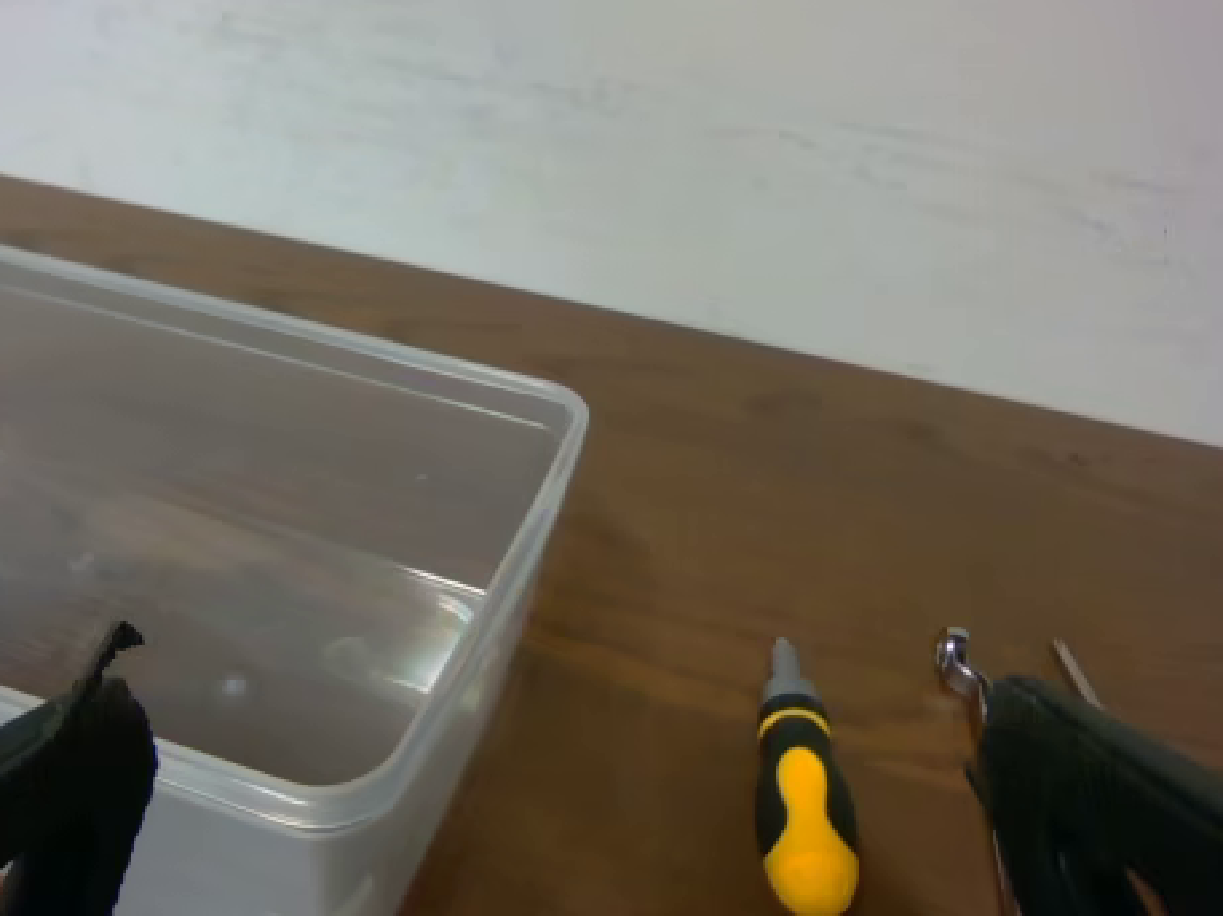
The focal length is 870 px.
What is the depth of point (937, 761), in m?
0.31
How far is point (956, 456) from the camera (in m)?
0.51
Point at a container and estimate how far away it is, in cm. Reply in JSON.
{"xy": [62, 445], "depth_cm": 38.0}
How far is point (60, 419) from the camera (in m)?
0.37
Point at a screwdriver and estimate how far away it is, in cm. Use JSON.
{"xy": [806, 812], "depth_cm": 25.5}
